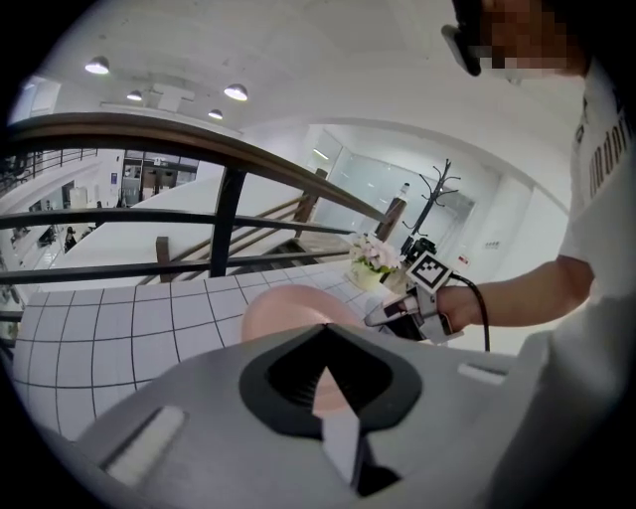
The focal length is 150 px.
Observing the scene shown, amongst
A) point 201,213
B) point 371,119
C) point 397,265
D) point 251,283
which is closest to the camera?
point 251,283

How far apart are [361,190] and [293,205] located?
214.7 centimetres

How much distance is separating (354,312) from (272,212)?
2.092 metres

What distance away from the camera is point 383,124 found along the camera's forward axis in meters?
1.519

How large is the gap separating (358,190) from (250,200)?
2854 mm

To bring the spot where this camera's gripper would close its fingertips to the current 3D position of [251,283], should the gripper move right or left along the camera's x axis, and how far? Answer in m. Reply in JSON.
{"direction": "left", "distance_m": 0.163}

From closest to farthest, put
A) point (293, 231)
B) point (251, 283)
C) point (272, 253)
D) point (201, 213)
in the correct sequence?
point (251, 283)
point (201, 213)
point (272, 253)
point (293, 231)

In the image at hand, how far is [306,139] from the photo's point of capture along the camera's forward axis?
270.3 centimetres

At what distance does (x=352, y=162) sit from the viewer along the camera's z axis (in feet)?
12.253

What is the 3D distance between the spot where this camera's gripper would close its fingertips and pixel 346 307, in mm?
243

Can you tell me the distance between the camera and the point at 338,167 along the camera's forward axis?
12.329 ft

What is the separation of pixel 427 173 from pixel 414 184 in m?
0.373

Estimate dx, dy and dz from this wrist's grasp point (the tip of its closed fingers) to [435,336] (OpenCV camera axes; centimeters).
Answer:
(19.0, 9.1, 8.7)

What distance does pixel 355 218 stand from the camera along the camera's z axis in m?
3.588

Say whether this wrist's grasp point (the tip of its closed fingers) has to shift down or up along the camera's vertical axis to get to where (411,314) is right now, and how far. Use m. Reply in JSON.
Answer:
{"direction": "down", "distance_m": 0.071}

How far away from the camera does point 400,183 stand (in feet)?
9.904

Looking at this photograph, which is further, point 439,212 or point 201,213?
point 439,212

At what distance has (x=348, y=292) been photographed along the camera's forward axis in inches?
17.92

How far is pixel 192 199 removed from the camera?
4.199ft

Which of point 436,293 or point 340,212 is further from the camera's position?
point 340,212

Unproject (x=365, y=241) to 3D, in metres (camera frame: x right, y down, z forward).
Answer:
(0.143, -0.035, 0.461)

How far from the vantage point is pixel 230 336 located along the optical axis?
197 millimetres

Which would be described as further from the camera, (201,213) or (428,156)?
(428,156)

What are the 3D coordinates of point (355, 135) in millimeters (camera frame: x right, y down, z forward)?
(939, -3115, 3333)

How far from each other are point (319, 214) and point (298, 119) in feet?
7.998

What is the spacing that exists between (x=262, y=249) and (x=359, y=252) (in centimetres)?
210.5

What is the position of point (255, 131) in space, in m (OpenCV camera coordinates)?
(-2.106, -3.961, 3.883)
